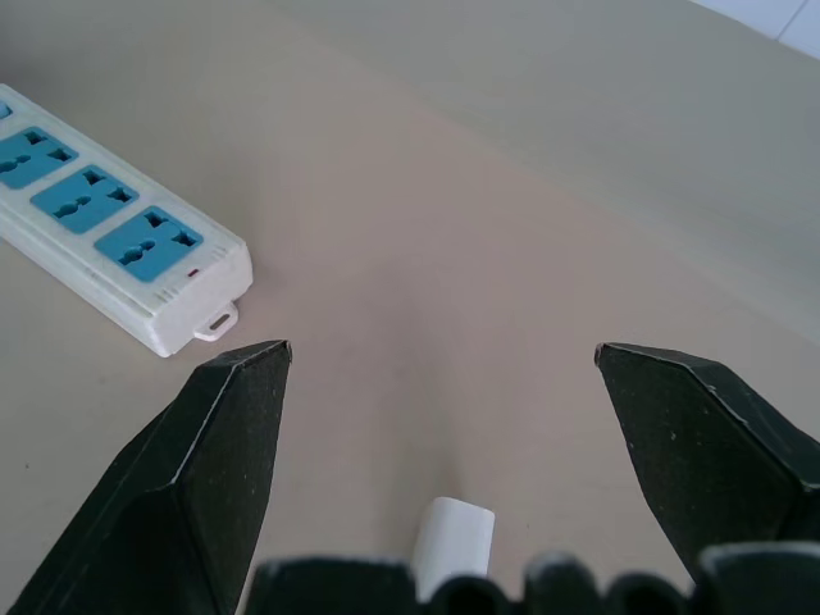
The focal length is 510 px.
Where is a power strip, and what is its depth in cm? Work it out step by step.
Location: (167, 272)
Endpoints: (64, 283), (139, 172)
Size in pixels = √((139 − 64)² + (283 − 172)²) = 134 px
Physical size ≈ 6.0 cm
Distance from the camera = focal length × physical size ÷ size in pixels = 510 × 6.0 ÷ 134 = 22.8 cm
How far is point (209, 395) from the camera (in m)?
0.070
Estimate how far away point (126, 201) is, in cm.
22.9
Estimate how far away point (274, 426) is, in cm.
9.5
